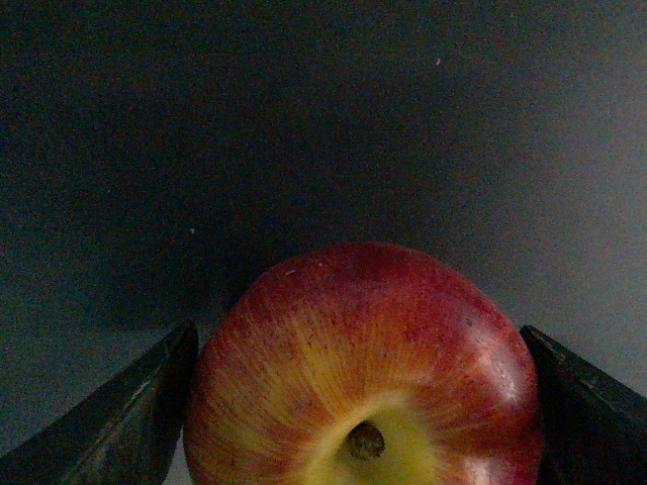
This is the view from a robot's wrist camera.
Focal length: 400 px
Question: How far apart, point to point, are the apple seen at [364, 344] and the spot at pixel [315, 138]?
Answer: About 2.7 in.

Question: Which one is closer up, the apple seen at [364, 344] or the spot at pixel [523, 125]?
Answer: The apple seen at [364, 344].

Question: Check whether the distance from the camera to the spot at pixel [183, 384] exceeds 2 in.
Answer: Yes.

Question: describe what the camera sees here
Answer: A red and yellow apple sits between two black gripper fingers at the bottom of the frame, against a dark, mostly plain surface.

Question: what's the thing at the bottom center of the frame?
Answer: It's a red and yellow apple.

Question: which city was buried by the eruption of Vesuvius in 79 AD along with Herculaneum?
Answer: Pompeii was buried along with Herculaneum.

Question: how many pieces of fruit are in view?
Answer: There is one piece of fruit in view.

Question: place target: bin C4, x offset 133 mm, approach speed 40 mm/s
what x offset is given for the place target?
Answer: 133 mm

